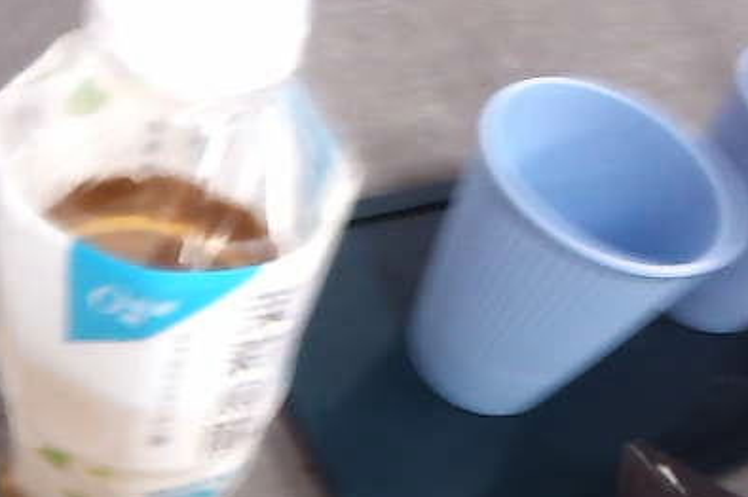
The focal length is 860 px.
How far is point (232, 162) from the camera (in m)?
0.129
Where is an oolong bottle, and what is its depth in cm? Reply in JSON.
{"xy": [171, 181], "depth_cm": 12.8}
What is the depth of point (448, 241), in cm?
29.2
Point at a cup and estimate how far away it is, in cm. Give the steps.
Location: (589, 213)
Edge pixels: (410, 328), (676, 129)
Span in the image = √((676 - 410)² + (328 - 129)²) = 332 px
Real span ≈ 11.6 cm
Depth = focal length · real span / span in the image = 860 · 11.6 / 332 = 30.0 cm
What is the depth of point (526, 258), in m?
0.258
